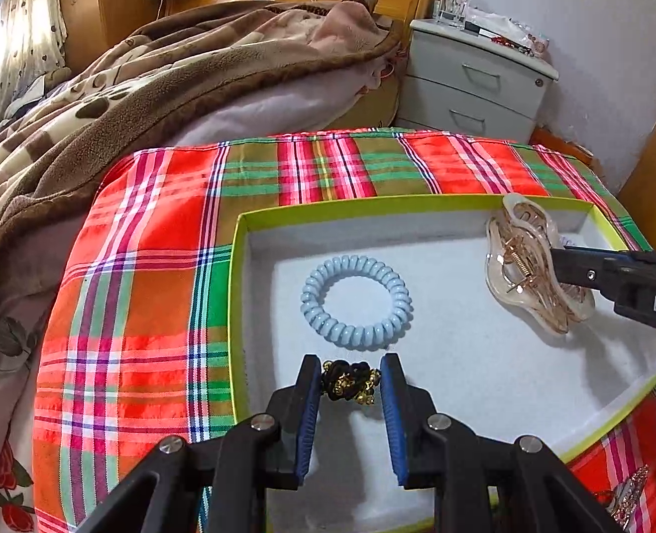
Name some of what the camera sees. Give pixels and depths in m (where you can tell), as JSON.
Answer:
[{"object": "green-rimmed tray", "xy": [237, 291], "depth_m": 0.131}, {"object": "plaid tabletop", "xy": [145, 261], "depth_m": 0.167}, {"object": "small black-and-gold hair tie", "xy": [351, 383]}, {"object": "blue coil tie", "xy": [356, 303]}]

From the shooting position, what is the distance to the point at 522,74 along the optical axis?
1.809 feet

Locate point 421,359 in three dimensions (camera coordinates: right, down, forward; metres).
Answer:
(0.045, 0.045, 0.138)

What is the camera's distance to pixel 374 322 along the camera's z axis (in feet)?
0.49

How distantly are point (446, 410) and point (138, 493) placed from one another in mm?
127

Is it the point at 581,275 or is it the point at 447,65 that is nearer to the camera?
the point at 581,275

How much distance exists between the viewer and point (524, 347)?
0.14m

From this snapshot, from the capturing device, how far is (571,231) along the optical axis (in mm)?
205

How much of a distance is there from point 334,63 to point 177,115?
0.29 meters

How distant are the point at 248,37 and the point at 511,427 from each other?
101.5 cm

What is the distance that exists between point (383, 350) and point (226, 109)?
0.38 metres

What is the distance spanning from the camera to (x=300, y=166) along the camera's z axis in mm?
229

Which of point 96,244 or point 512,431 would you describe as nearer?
point 512,431

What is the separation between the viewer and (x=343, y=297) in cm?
15.9

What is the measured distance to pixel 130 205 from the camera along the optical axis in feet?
0.66

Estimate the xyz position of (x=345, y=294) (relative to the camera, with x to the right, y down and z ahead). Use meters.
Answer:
(0.009, 0.015, 0.160)

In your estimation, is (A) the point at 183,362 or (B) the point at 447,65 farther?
(B) the point at 447,65

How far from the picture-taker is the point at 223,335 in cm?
14.5
